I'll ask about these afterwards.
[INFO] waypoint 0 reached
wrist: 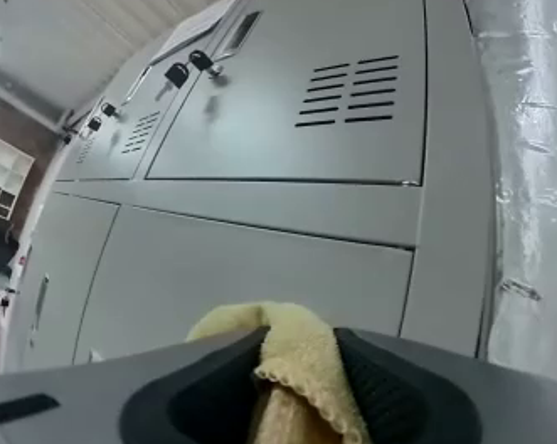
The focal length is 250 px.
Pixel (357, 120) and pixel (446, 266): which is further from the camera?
Pixel (357, 120).

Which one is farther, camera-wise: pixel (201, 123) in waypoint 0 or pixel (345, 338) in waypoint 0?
Pixel (201, 123) in waypoint 0.

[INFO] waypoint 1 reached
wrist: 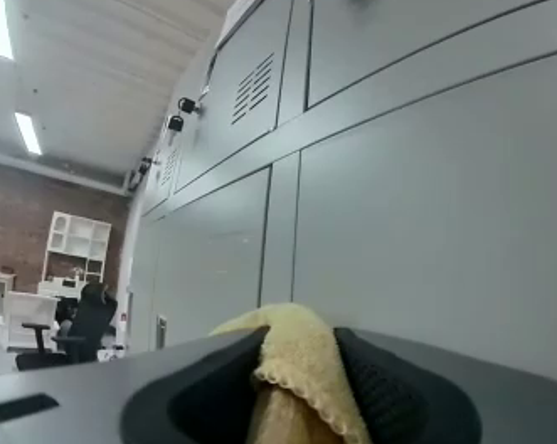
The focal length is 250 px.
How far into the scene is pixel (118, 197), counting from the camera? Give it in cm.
Around 416.1 centimetres.

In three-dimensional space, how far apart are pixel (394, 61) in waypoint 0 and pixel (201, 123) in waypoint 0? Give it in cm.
Around 18.1 centimetres.

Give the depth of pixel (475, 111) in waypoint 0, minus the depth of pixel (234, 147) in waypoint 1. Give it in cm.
-13.6 centimetres.

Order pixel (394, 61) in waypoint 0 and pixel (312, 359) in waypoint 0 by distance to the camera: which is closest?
Pixel (312, 359) in waypoint 0.

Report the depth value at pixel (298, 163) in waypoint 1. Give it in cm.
Around 15.4 centimetres.

